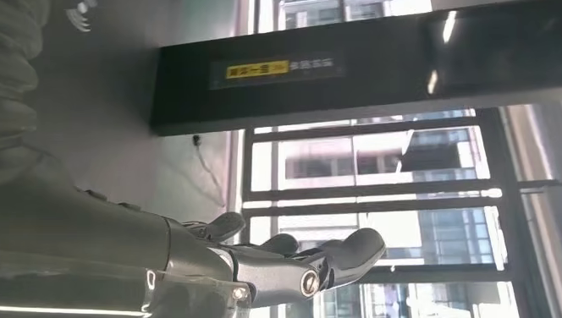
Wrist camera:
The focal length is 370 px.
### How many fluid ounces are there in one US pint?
There are 16 US fluid ounces in one US pint.

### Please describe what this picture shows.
A grey robotic hand with jointed fingers extends in front of a bright window with dark frames, near a long dark panel bearing a yellow label.

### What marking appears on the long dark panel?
A yellow label with dark characters, beside pale characters

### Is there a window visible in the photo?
Yes, there is.

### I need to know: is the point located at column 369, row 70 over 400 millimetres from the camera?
Yes

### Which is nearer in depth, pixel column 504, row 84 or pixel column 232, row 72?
Pixel column 504, row 84, I think.

